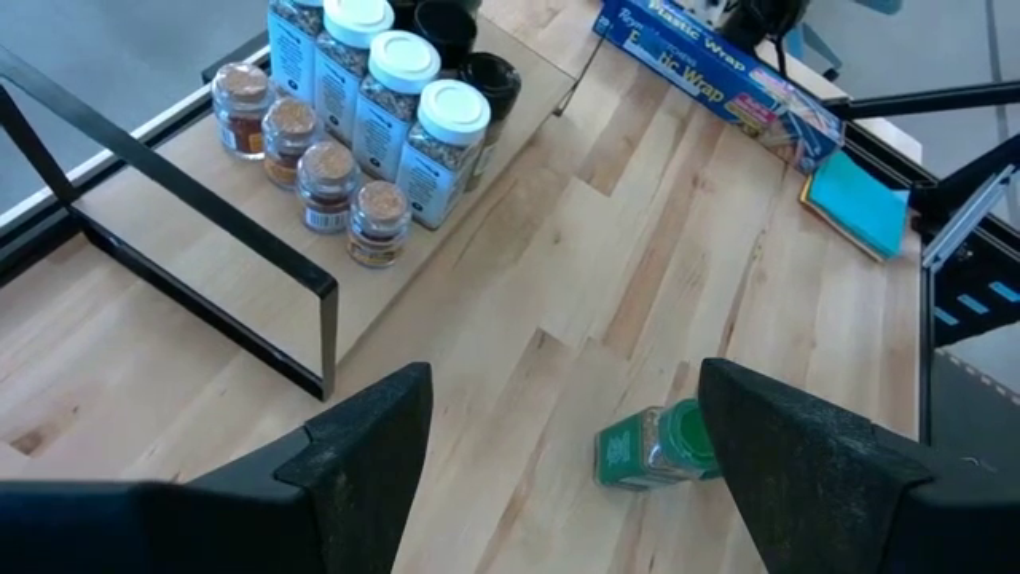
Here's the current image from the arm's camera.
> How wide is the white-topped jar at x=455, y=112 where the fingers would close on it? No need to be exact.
Approximately 5 cm.
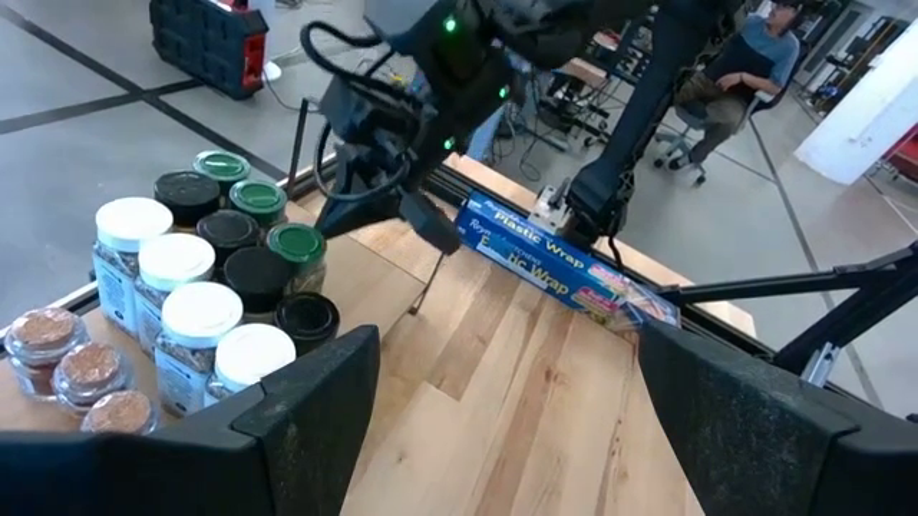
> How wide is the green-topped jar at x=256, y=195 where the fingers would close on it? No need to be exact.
Approximately 5 cm.
